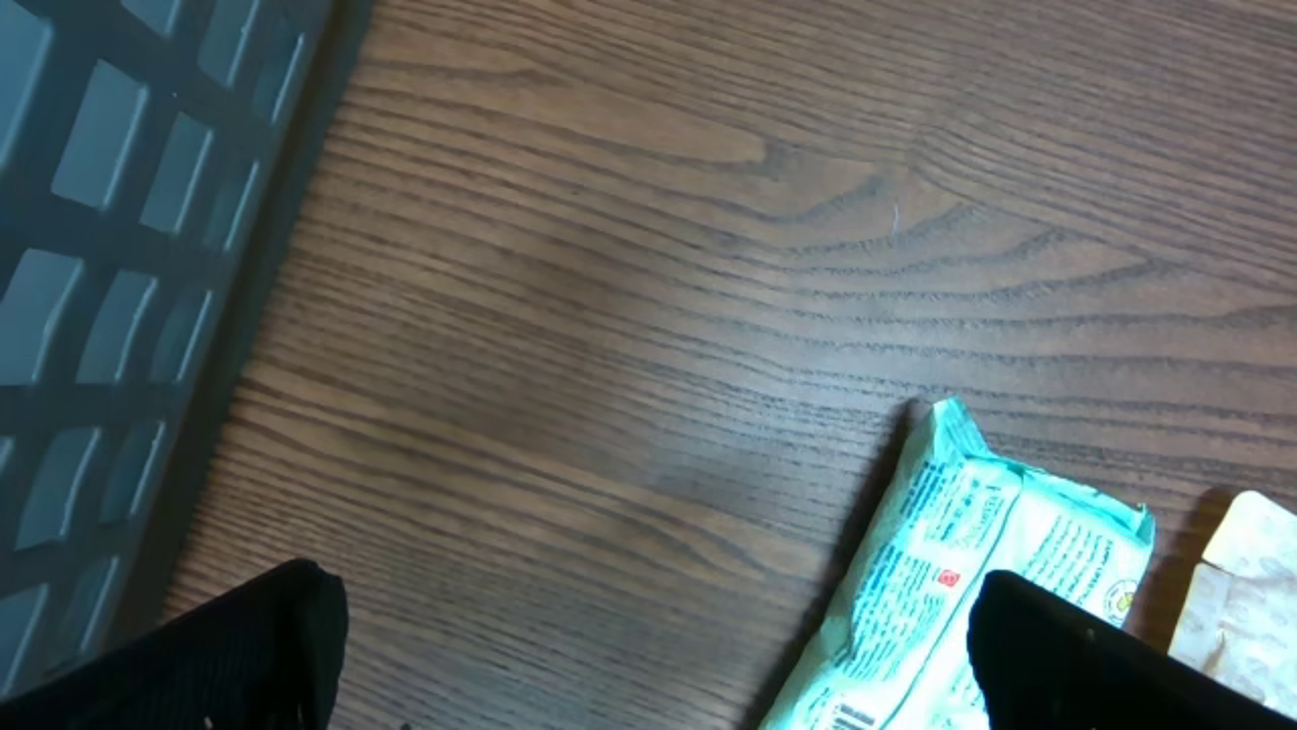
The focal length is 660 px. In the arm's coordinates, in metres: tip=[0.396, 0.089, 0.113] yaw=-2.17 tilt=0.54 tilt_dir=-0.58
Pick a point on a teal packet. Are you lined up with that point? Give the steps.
Teal packet: pixel (979, 516)
Spot straight below the gripper: (652, 501)
Offset right in the picture ~ 0.091 m
Offset up in the picture ~ -0.001 m
Picture right, in the arm's axes = (cos(yaw), sin(yaw)) = (cos(-2.17), sin(-2.17)) = (-0.564, -0.826)
Picture up, in the arm's axes = (-sin(yaw), cos(yaw)) = (0.826, -0.564)
Move = offset right * picture right + offset up * picture up = 0.091 * (-0.564, -0.826) + (-0.001) * (0.826, -0.564) = (-0.052, -0.075) m
Goal = tip + move = (0.396, 0.089) + (-0.052, -0.075) = (0.344, 0.014) m
Length of the move = sqrt((-0.052)**2 + (-0.075)**2) = 0.091 m
Lined up (within 0.02 m)? 0.091 >= 0.02, so no
